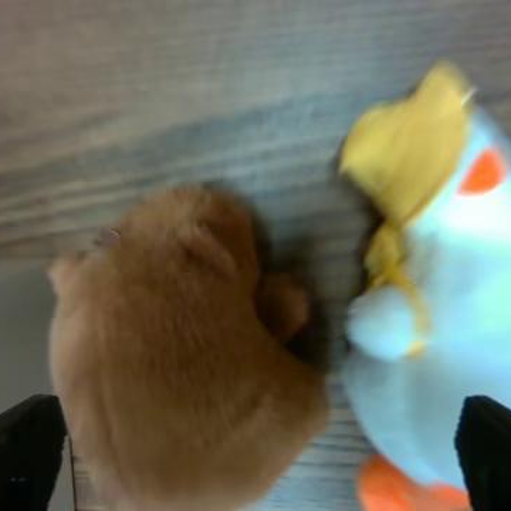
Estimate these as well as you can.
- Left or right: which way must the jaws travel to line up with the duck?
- Right.
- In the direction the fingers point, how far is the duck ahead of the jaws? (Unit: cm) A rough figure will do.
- 4 cm.
